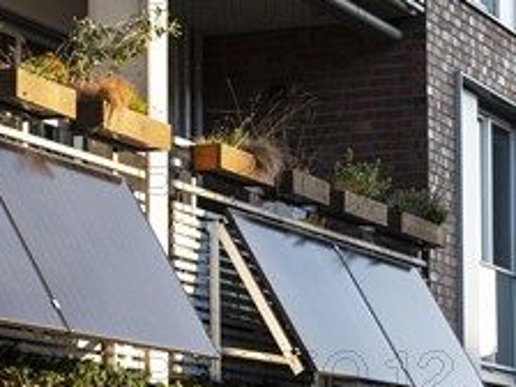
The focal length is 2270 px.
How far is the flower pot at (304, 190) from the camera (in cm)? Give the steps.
Edges: (279, 181), (330, 193)
True size ≈ 38.2 cm
Size in pixels = √((330 − 279)² + (193 − 181)²) = 52 px
Distance = focal length × true size / size in pixels = 2270 × 38.2 / 52 = 1667.6 cm
